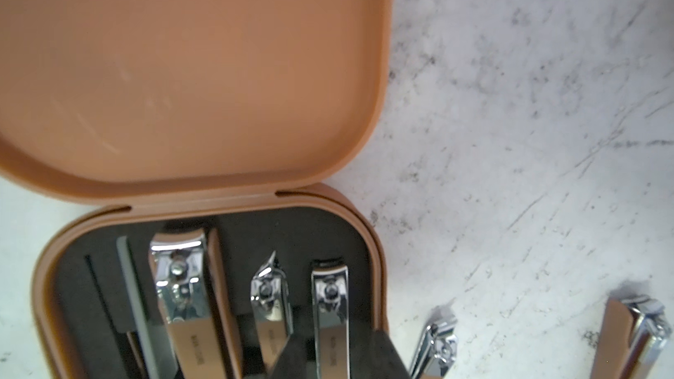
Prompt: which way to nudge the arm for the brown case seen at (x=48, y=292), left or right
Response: left

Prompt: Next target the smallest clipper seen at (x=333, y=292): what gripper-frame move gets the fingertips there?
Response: left by 0.2 centimetres / up by 1.5 centimetres / forward by 0.9 centimetres

